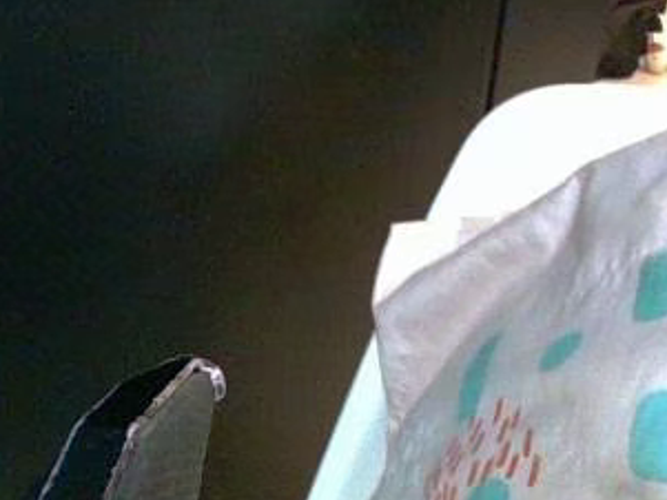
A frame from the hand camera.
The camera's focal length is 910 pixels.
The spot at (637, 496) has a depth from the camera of 7.3 in.
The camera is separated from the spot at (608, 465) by 7.8 in.
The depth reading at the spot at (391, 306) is 13.7 in.
